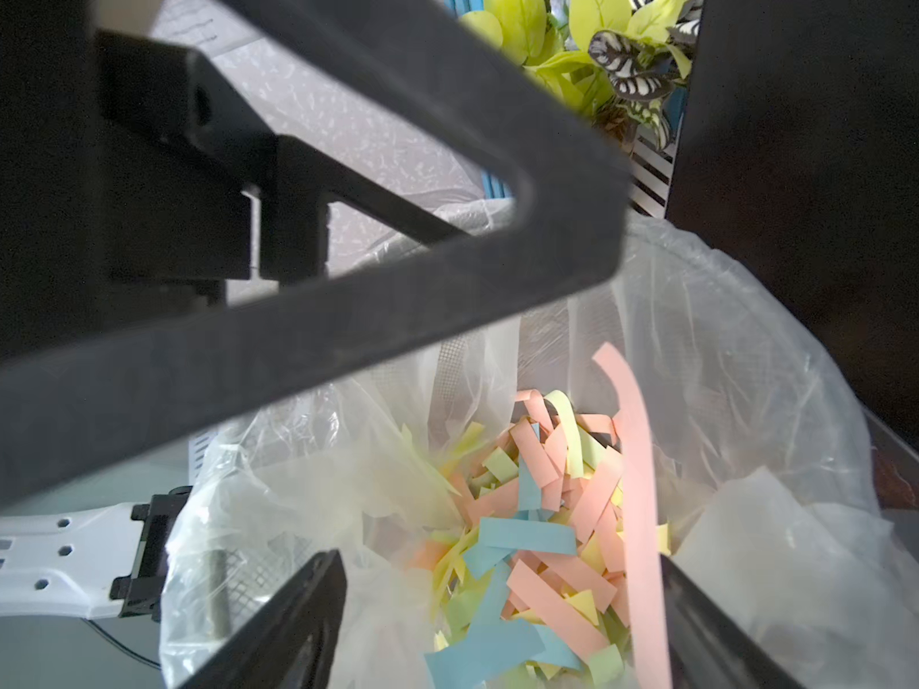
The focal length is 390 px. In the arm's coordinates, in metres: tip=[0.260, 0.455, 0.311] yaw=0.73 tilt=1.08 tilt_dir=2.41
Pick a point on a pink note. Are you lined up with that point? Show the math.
Pink note: pixel (574, 570)
Where the gripper would land if it went straight down: (552, 609)
Error right in the picture ≈ 0.017 m
Error up in the picture ≈ 0.022 m
Picture right, in the arm's axes = (cos(yaw), sin(yaw)) = (cos(0.73), sin(0.73)) = (0.745, 0.667)
Picture up, in the arm's axes = (-sin(yaw), cos(yaw)) = (-0.667, 0.745)
Move = error right × picture right + error up × picture up = 0.017 × (0.745, 0.667) + 0.022 × (-0.667, 0.745) = (-0.002, 0.028) m
New position = tip + move = (0.260, 0.455) + (-0.002, 0.028) = (0.258, 0.483) m
Distance to move = √((-0.002)² + 0.028²) = 0.028 m
Lined up (within 0.02 m)? 0.028 ≥ 0.02, so no
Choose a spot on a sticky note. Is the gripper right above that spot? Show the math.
Sticky note: pixel (539, 537)
Where the gripper would land if it went straight down: (552, 609)
Error right in the picture ≈ -0.006 m
Error up in the picture ≈ 0.043 m
Picture right, in the arm's axes = (cos(yaw), sin(yaw)) = (cos(0.73), sin(0.73)) = (0.745, 0.667)
Picture up, in the arm's axes = (-sin(yaw), cos(yaw)) = (-0.667, 0.745)
Move = error right × picture right + error up × picture up = -0.006 × (0.745, 0.667) + 0.043 × (-0.667, 0.745) = (-0.033, 0.028) m
New position = tip + move = (0.260, 0.455) + (-0.033, 0.028) = (0.227, 0.483) m
Distance to move = √((-0.033)² + 0.028²) = 0.043 m
Lined up (within 0.02 m)? 0.043 ≥ 0.02, so no
